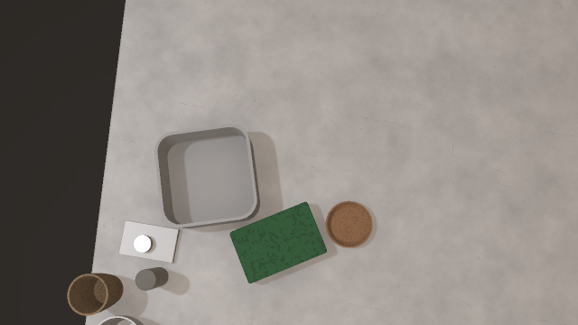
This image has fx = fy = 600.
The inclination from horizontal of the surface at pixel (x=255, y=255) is 0°.
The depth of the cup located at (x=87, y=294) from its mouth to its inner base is 3 inches.
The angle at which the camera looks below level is 82°.
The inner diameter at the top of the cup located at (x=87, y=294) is 2 inches.
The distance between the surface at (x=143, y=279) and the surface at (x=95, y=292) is 4 inches.
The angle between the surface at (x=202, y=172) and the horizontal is 0°.
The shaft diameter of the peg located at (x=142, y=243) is 1 inch.
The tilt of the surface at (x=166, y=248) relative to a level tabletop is 0°.
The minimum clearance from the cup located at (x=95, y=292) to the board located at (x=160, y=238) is 1 inch.
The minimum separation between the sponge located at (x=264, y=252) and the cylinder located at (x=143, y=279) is 4 inches.
